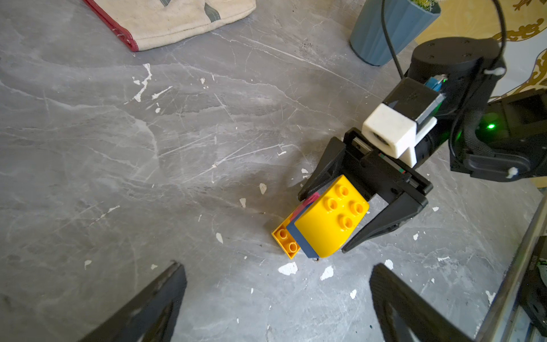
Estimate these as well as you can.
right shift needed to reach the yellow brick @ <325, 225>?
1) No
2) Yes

2)

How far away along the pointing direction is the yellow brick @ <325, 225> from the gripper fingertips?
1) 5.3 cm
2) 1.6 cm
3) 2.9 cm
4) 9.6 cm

1)

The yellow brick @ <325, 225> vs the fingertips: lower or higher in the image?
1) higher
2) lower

1)

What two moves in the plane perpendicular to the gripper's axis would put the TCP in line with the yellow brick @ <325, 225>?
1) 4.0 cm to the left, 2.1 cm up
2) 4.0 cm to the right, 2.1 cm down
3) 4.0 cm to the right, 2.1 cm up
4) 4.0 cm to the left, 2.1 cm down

2)

